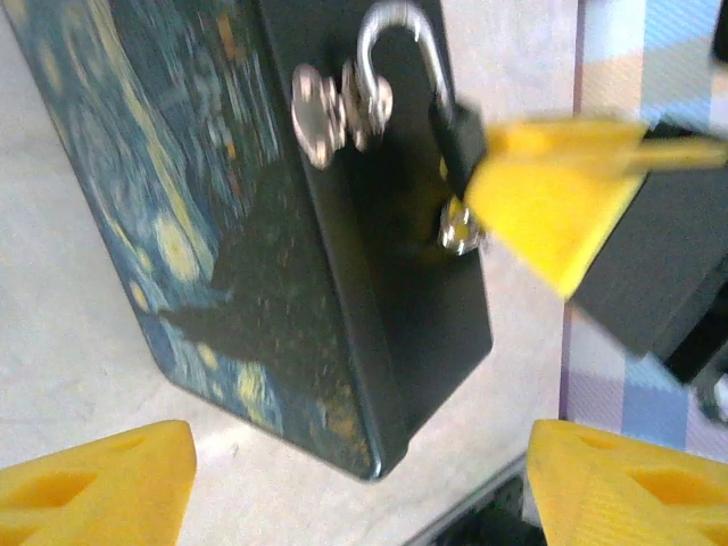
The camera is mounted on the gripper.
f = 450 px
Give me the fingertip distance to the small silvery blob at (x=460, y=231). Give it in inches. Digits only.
3.4

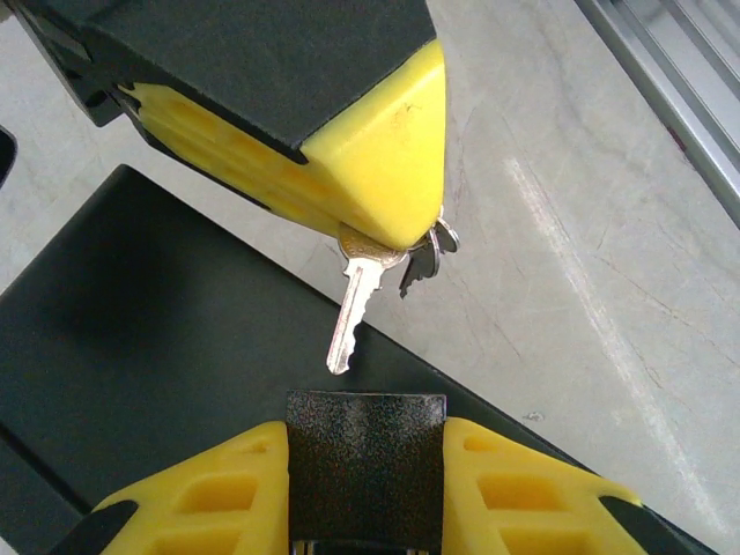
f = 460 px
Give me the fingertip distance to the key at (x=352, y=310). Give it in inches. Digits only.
1.1

